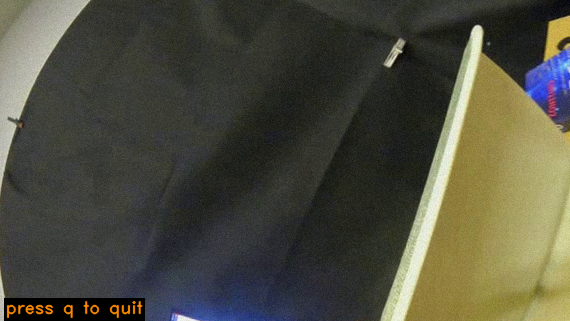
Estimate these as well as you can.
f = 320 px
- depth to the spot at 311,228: 86.2 centimeters
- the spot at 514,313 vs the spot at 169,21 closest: The spot at 514,313
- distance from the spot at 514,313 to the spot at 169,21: 114.0 centimeters
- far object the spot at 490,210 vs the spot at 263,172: The spot at 263,172
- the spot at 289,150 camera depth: 87.7 centimeters
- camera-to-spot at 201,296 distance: 84.5 centimeters
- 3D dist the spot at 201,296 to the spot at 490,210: 88.6 centimeters
